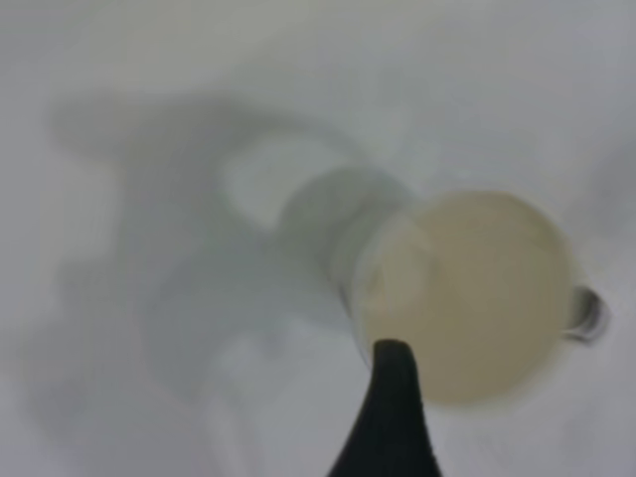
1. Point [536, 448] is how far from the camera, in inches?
15.5
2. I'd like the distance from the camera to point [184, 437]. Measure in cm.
35.2
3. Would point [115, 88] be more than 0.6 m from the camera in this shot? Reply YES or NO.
NO.
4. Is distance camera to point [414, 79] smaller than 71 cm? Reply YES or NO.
YES.
